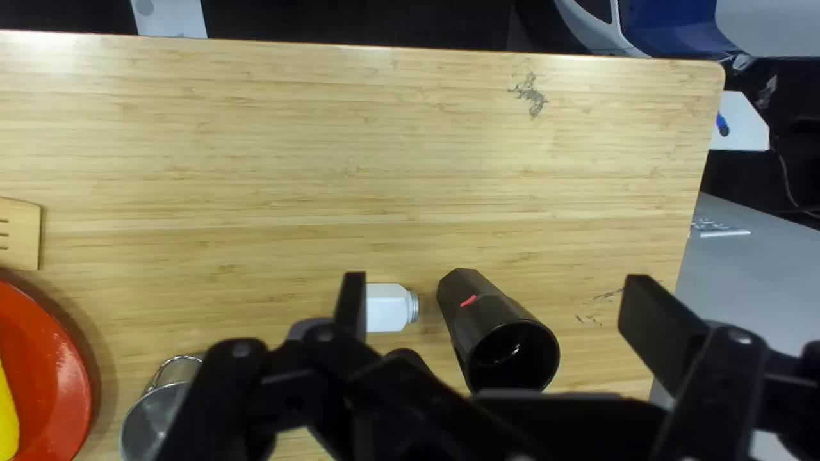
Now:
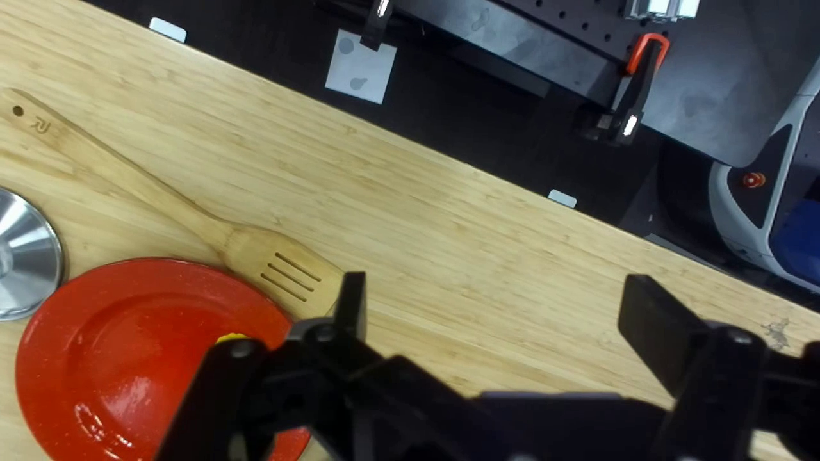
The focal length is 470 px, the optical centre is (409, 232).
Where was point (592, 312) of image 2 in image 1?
[325, 143]
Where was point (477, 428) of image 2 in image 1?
on the gripper
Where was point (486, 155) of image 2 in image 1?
hidden
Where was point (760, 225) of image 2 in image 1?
[609, 20]
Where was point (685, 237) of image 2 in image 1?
hidden
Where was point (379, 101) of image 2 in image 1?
hidden
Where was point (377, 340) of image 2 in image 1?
[115, 260]
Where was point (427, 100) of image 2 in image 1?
[252, 30]
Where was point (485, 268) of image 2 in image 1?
[181, 140]
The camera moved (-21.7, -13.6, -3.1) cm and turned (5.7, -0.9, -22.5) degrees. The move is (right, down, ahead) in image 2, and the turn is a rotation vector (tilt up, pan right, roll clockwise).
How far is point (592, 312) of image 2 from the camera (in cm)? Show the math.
Match in image 1: (325, 143)
Lens distortion: small
With the camera's turn undone = (325, 143) rotated by (-5.7, 0.9, 22.5) degrees = (364, 166)
Shift in x = 364 - 592 = -228 px
Pixels from centre = 364 - 409 = -45 px
Depth = (focal length * move right - pixels from centre * move ahead) / shift = (470 * (-21.7) - (-45) * (-3.1)) / (-228) = (-10199 - 139.5) / (-228) = -10338.5 / (-228) = 45.3 cm
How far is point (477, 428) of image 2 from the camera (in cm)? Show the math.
Match in image 1: it moves with the camera, so can't triangulate
Depth by eye: about 7.5 cm
